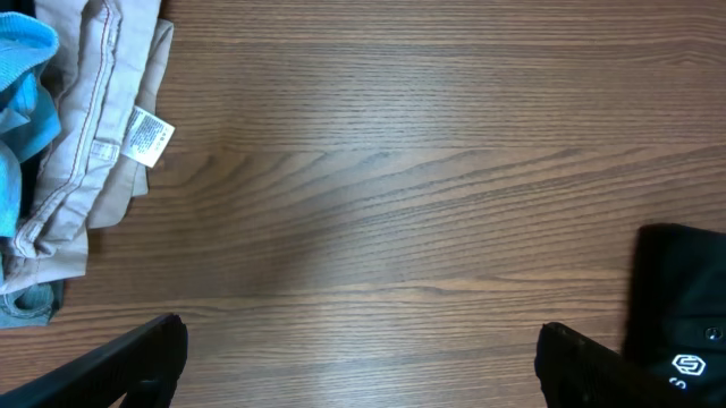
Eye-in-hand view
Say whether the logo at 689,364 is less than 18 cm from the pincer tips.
no

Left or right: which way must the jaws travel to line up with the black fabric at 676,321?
right

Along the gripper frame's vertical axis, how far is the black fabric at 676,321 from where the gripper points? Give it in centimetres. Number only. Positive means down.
17.2

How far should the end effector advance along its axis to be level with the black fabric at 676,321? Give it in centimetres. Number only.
18.5

